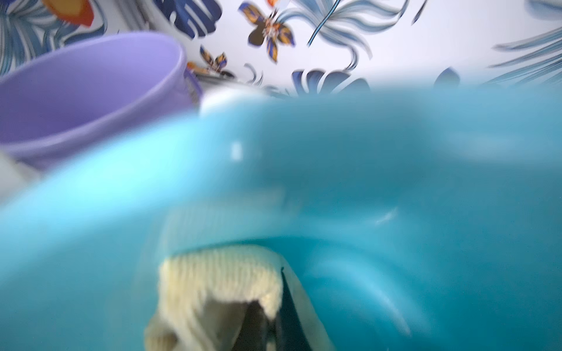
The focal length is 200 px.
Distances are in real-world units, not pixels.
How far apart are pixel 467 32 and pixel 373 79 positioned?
132 millimetres

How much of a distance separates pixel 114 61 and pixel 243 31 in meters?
0.256

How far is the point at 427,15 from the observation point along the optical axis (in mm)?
287

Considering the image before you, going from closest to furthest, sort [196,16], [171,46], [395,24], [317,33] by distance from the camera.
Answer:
1. [171,46]
2. [395,24]
3. [317,33]
4. [196,16]

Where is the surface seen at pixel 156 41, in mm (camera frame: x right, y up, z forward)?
(-158, 165, 266)

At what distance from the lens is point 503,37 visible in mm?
271

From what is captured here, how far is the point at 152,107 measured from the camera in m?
0.180

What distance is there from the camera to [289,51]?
413 mm

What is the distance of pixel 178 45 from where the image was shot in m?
0.244

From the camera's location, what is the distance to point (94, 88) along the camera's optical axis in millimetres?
292

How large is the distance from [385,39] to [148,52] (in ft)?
1.219

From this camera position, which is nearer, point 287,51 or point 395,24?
point 395,24

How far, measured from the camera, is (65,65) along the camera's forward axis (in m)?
0.264

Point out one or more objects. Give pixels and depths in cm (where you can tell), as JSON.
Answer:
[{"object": "pale tan-yellow cloth", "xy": [219, 273]}, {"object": "purple bucket", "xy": [76, 91], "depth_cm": 28.0}]

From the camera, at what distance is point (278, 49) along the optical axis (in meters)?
0.422

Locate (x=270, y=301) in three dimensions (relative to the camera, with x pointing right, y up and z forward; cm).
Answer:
(-0.1, -3.8, 6.2)

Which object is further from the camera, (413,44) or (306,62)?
(306,62)

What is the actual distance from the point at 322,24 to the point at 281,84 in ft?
0.513
